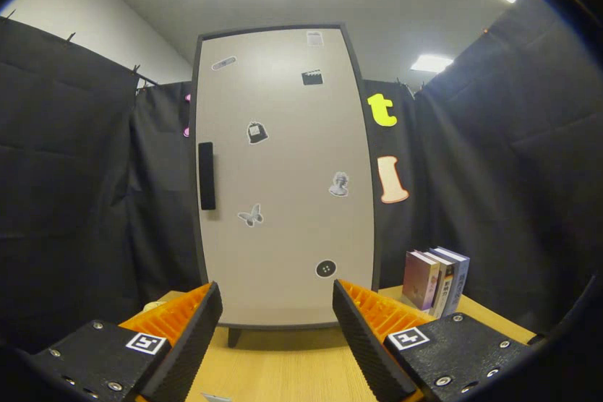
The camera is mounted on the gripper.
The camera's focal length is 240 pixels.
1. What's the closed cabinet's width? Give it in cm.
Roughly 34.6 cm.
2. camera to the closed cabinet distance pls
Give it in cm.
Roughly 45.3 cm.
